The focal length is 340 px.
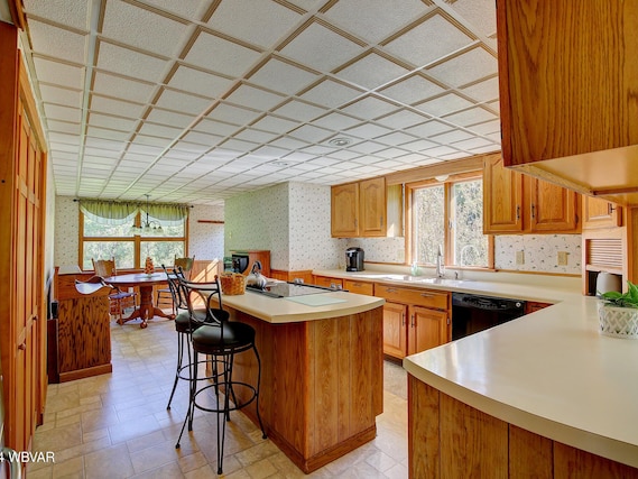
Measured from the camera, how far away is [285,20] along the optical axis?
4.53 feet

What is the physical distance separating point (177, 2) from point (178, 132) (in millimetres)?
1595

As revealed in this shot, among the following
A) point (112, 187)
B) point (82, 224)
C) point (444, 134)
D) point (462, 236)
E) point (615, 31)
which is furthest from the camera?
point (82, 224)

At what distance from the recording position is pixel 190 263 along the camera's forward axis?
6217 mm

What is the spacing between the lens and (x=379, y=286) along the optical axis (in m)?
3.84

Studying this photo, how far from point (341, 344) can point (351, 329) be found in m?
0.12

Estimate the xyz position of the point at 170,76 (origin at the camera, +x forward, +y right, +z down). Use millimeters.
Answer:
(1839, -804, -885)

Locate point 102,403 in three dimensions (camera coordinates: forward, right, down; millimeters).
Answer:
(2761, -1761, 1333)

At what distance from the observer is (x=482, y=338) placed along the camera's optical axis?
1.40 m

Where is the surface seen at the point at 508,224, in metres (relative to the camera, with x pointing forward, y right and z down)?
(3.12, 1.77, -0.14)

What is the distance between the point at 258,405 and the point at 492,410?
76.8 inches

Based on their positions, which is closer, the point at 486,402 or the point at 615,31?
the point at 615,31

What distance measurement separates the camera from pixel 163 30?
144cm

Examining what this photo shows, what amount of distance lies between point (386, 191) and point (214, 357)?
2871mm

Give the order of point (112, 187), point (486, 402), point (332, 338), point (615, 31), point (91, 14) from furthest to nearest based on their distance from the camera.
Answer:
point (112, 187), point (332, 338), point (91, 14), point (486, 402), point (615, 31)

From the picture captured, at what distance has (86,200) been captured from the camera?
658cm

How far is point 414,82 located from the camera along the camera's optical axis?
190cm

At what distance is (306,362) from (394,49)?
170 centimetres

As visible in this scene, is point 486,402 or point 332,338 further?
point 332,338

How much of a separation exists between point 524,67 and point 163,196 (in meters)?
6.64

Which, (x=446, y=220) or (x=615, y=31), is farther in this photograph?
(x=446, y=220)

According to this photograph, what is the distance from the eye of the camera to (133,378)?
3.27 metres

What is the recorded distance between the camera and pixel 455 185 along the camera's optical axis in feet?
13.1
